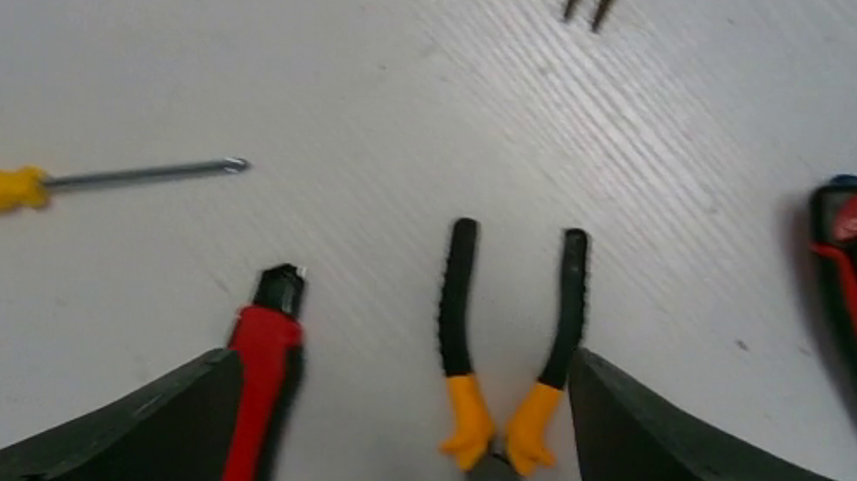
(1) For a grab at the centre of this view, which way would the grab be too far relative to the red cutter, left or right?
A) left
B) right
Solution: B
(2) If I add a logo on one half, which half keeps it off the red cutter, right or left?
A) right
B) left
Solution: A
